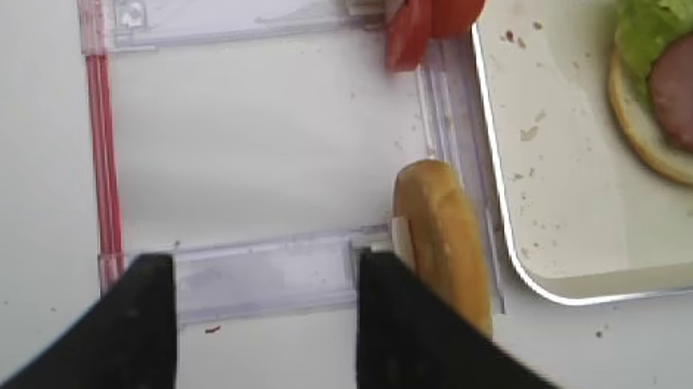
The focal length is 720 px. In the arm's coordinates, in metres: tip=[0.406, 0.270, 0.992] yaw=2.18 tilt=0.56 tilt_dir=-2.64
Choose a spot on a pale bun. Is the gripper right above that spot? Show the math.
Pale bun: pixel (678, 165)
Going straight down, the gripper lands at: (230, 284)
Offset right in the picture ≈ 0.213 m
Offset up in the picture ≈ 0.054 m
Picture right, in the arm's axes = (cos(yaw), sin(yaw)) = (cos(2.18), sin(2.18)) = (-0.572, 0.820)
Picture up, in the arm's axes = (-sin(yaw), cos(yaw)) = (-0.820, -0.572)
Move = offset right * picture right + offset up * picture up = 0.213 * (-0.572, 0.820) + 0.054 * (-0.820, -0.572) = (-0.166, 0.144) m
New position = tip + move = (0.406, 0.270) + (-0.166, 0.144) = (0.240, 0.414) m
Distance to move = sqrt((-0.166)^2 + 0.144^2) = 0.220 m
Lined up (within 0.02 m)? 0.220 >= 0.02, so no
